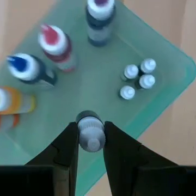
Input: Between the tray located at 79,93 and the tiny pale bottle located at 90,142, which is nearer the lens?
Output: tiny pale bottle
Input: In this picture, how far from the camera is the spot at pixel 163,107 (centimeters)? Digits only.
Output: 27.7
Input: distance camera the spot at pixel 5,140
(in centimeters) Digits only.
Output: 26.8
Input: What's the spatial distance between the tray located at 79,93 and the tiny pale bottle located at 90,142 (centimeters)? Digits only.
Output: 18.5
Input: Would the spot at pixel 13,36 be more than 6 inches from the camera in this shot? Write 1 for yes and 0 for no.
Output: 1
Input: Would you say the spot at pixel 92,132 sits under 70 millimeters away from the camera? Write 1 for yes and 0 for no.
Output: 0
